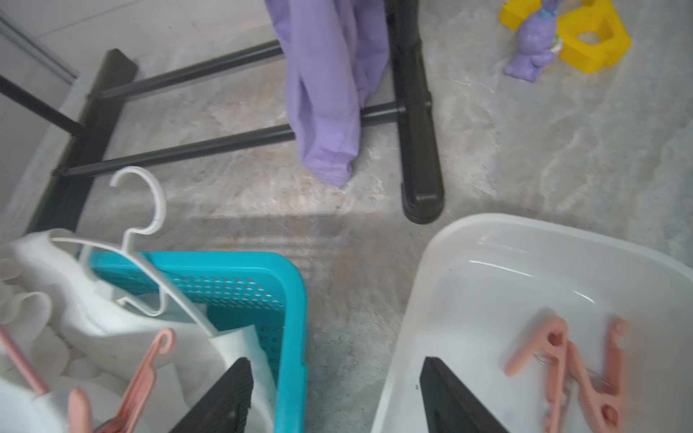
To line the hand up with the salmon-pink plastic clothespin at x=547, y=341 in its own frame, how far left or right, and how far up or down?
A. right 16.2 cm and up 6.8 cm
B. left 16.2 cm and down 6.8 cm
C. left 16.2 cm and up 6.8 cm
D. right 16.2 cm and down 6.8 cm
D.
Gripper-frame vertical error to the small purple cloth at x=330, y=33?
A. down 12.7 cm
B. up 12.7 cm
B.
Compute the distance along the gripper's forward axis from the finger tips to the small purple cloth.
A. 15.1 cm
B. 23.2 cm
A.
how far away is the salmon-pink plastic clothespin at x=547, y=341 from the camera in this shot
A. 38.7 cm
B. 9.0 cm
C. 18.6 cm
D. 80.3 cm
C.
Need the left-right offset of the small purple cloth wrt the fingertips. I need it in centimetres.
Left 0.6 cm
